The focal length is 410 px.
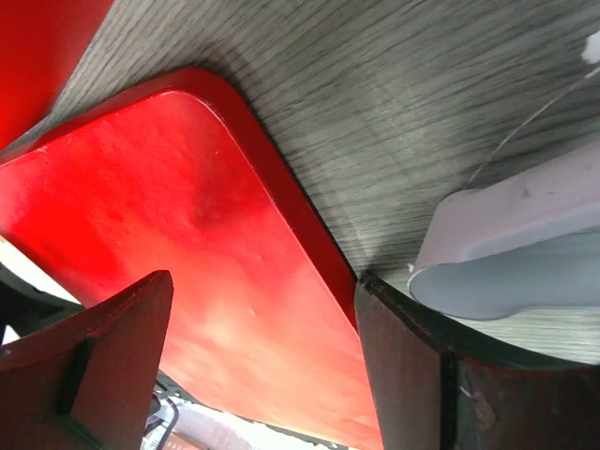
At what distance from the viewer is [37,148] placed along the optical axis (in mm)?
150

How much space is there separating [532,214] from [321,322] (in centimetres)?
8.9

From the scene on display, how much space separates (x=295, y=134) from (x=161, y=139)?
40mm

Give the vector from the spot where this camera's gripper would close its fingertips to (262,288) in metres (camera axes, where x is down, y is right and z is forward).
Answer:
(0.005, 0.000, 0.009)

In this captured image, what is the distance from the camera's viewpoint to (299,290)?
148 millimetres

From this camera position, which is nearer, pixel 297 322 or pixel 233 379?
pixel 297 322

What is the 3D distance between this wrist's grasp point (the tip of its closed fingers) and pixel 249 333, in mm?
59

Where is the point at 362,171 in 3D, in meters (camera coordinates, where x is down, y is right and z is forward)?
(-0.015, 0.017, 0.115)

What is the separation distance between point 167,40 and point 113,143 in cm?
3.9

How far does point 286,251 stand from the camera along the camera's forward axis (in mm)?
134

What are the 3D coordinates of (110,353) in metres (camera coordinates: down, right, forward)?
(0.030, -0.044, 0.090)

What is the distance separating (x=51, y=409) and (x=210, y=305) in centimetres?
12.5

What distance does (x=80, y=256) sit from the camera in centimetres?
21.3

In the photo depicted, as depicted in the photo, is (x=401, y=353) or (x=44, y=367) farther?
(x=401, y=353)

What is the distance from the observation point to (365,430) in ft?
0.772

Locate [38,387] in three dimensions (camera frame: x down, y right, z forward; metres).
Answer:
(0.026, -0.042, 0.061)

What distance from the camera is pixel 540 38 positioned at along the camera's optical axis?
2.96 inches

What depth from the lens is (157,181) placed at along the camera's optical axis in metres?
0.134

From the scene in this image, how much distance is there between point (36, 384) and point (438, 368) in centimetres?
7.1

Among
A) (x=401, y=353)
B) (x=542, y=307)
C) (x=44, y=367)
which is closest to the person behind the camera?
(x=44, y=367)

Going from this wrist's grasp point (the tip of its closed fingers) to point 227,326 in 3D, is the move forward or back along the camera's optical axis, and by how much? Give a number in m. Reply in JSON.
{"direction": "forward", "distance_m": 0.052}

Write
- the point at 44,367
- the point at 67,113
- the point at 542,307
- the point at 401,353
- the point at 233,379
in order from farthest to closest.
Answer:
the point at 233,379
the point at 67,113
the point at 542,307
the point at 401,353
the point at 44,367

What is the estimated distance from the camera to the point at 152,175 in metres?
0.133

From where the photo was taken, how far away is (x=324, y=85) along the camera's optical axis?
10.0cm

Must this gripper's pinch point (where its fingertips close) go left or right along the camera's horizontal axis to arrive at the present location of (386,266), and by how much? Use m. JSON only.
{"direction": "right", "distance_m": 0.044}

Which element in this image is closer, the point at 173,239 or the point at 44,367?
the point at 44,367

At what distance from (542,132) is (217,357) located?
212 mm
